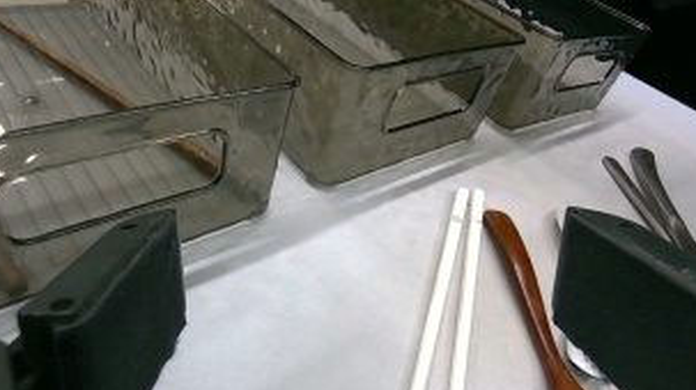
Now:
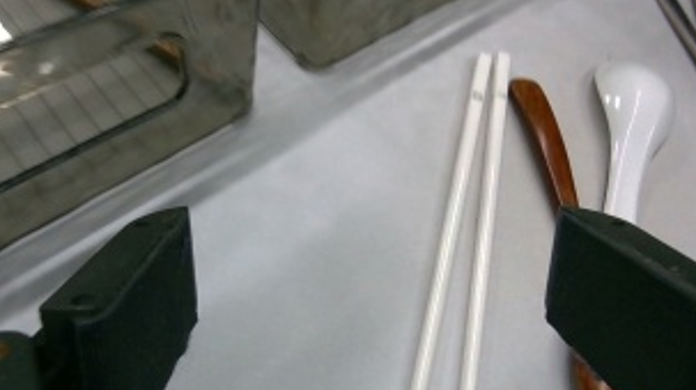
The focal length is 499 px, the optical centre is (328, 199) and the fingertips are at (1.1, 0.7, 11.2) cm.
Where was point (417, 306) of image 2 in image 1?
[402, 386]
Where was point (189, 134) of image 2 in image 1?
[211, 222]
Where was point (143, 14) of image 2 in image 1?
[198, 112]
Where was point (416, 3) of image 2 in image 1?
[407, 145]
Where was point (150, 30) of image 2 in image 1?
[201, 125]
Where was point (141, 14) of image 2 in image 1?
[196, 111]
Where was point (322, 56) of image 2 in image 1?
[328, 177]
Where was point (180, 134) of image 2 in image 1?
[203, 221]
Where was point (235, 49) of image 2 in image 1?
[262, 154]
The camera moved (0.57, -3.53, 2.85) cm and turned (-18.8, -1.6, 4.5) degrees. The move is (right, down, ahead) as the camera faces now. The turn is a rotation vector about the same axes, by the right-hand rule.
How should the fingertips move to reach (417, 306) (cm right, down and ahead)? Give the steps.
Same point in image 1: (402, 386)
Lens distortion: small
With the camera's turn undone = (402, 386) rotated by (18.8, 1.6, -4.5) degrees = (419, 208)
Disparity in y = 208 - 306 = -98 px
Pixels from centre = 208 - 199 = 9 px
Depth = (focal length · move down - pixels from centre · move ahead) / disparity = (499 · (-3.53) - 9 · 2.85) / (-98) = (-1761.47 - 25.65) / (-98) = -1787.12 / (-98) = 18.2 cm
Right of the camera = (x - centre x) · depth / focal length = (417 - 328) · 18.2 / 499 = 3.2 cm
Down from the camera = (y - centre y) · depth / focal length = (306 - 199) · 18.2 / 499 = 3.9 cm
Offset = (right, down, depth) - fingertips = (3.2, 3.9, 18.2) - (1.1, 0.7, 11.2) = (2.1, 3.2, 7.0) cm
Between the fingers? no
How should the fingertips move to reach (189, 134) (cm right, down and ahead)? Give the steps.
Same point in image 1: (211, 222)
Lens distortion: small
With the camera's turn undone = (211, 222) rotated by (18.8, 1.6, -4.5) degrees = (217, 64)
Disparity in y = 64 - 134 = -70 px
Pixels from centre = 64 - 199 = -135 px
Depth = (focal length · move down - pixels from centre · move ahead) / disparity = (499 · (-3.53) - (-135) · 2.85) / (-70) = (-1761.47 - (-384.75)) / (-70) = -1376.72 / (-70) = 19.7 cm
Right of the camera = (x - centre x) · depth / focal length = (189 - 328) · 19.7 / 499 = -5.5 cm
Down from the camera = (y - centre y) · depth / focal length = (134 - 199) · 19.7 / 499 = -2.6 cm
Offset = (right, down, depth) - fingertips = (-5.5, -2.6, 19.7) - (1.1, 0.7, 11.2) = (-6.6, -3.3, 8.5) cm
Between the fingers? no
